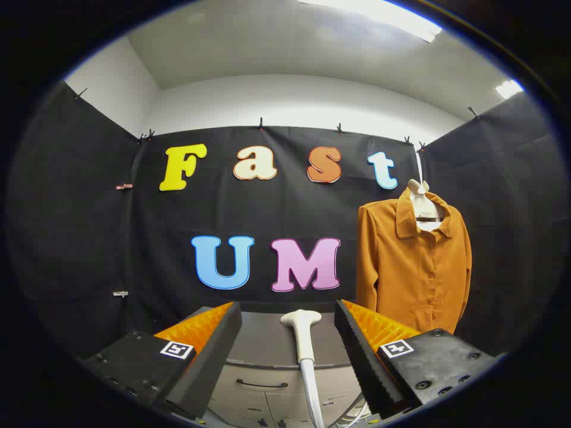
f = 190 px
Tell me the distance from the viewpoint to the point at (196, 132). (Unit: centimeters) I'd estimate 106.8 centimeters.
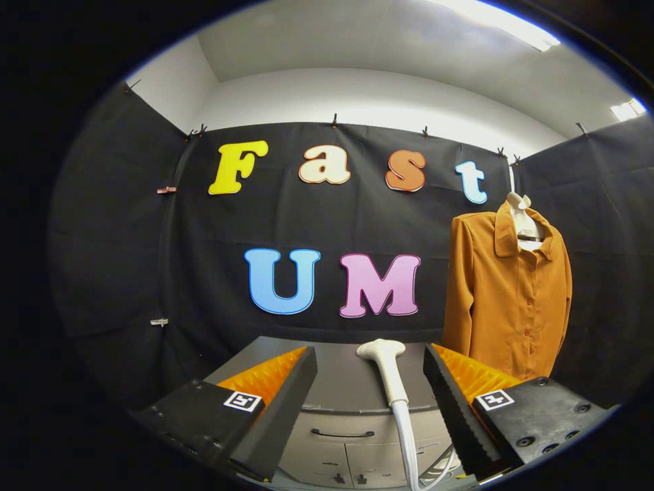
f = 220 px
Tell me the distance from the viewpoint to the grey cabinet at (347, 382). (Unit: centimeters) I'd estimate 36.3 centimeters.
